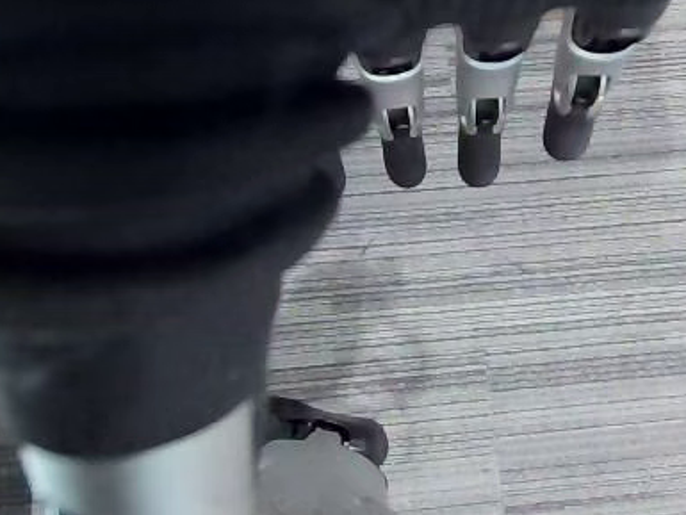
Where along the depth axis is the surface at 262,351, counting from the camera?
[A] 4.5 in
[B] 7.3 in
[A] 4.5 in
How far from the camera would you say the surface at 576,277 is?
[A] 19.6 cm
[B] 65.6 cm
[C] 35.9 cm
[B] 65.6 cm
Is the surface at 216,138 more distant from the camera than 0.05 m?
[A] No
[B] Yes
[B] Yes
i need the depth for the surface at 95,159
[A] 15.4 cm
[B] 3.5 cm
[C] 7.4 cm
[C] 7.4 cm
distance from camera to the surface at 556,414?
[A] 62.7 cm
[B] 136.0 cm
[A] 62.7 cm
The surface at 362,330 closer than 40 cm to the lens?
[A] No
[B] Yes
[A] No
